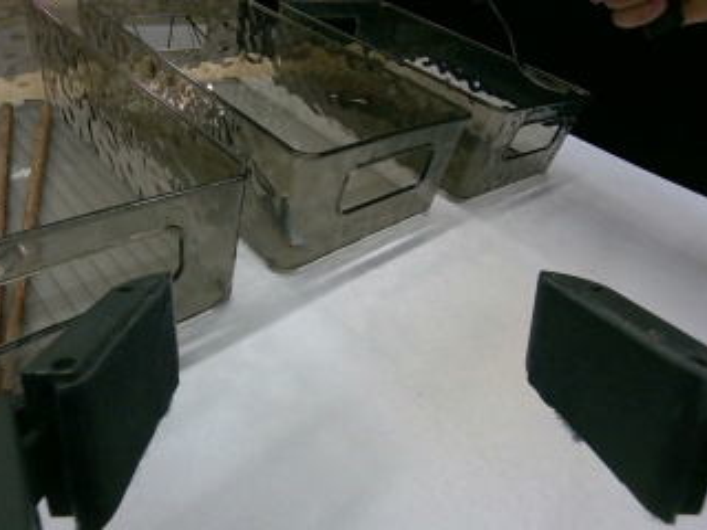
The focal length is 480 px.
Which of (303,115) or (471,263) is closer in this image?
(471,263)

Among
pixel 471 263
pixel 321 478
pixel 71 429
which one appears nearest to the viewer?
pixel 71 429

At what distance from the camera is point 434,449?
209 millimetres

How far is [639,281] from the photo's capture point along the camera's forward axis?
0.361 meters

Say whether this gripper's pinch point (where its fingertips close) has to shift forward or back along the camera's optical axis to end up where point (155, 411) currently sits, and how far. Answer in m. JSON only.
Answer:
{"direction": "back", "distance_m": 0.029}

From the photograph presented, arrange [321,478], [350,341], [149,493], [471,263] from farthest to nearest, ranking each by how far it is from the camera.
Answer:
[471,263], [350,341], [321,478], [149,493]

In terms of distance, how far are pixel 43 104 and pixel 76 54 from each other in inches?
3.56

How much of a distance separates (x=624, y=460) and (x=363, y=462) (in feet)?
0.434

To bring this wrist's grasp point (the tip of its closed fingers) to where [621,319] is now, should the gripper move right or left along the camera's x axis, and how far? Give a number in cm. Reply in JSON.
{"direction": "right", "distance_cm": 4.2}

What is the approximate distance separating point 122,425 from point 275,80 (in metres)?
0.451

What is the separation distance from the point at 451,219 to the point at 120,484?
0.321m

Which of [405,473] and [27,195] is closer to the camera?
[405,473]

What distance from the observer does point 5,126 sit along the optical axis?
0.303 meters

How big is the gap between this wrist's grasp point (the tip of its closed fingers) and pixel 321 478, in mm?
107

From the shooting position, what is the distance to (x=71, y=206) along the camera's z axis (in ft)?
0.877

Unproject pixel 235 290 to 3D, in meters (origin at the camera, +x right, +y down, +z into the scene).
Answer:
(-0.063, 0.014, 0.251)

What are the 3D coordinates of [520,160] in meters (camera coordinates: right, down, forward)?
(0.137, -0.087, 0.407)

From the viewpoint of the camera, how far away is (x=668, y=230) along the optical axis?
1.445 ft

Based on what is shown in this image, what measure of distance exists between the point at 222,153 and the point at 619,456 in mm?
184

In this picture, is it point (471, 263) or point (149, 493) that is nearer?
point (149, 493)

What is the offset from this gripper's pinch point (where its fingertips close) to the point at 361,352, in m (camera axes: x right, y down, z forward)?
(0.002, 0.037, 0.128)

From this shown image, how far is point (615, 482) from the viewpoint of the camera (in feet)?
0.726

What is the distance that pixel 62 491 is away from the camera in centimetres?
6.3

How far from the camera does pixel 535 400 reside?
0.808 ft

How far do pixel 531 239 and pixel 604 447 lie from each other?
0.999ft

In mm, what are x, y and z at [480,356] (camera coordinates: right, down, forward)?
(67, 49, 261)

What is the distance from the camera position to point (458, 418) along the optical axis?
0.226 m
